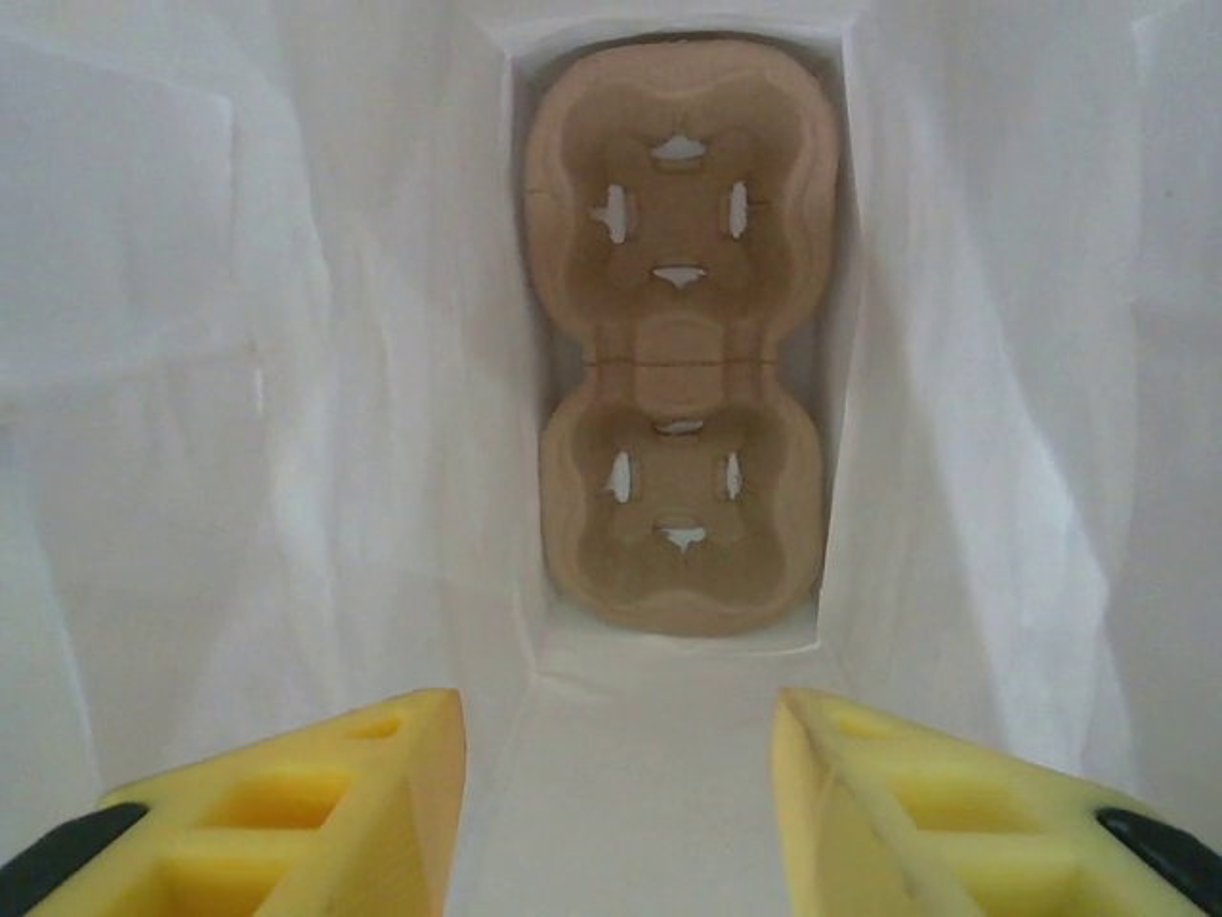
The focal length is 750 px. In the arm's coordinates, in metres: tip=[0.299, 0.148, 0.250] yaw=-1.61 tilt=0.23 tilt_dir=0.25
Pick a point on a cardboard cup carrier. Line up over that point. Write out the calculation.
Cardboard cup carrier: at (678, 325)
Spot straight below the gripper: (652, 421)
Offset right in the image ≈ 0.010 m
Offset up in the image ≈ 0.036 m
Image right, in the arm's axes = (cos(yaw), sin(yaw)) = (cos(-1.61), sin(-1.61)) = (-0.039, -0.999)
Image up, in the arm's axes = (-sin(yaw), cos(yaw)) = (0.999, -0.039)
Move = offset right · image right + offset up · image up = 0.010 · (-0.039, -0.999) + 0.036 · (0.999, -0.039) = (0.036, -0.011) m
Target = tip + move = (0.299, 0.148) + (0.036, -0.011) = (0.335, 0.137) m
Distance to move = √(0.036² + (-0.011)²) = 0.038 m
Lined up before the move (within 0.02 m)? 0.038 ≥ 0.02, so no
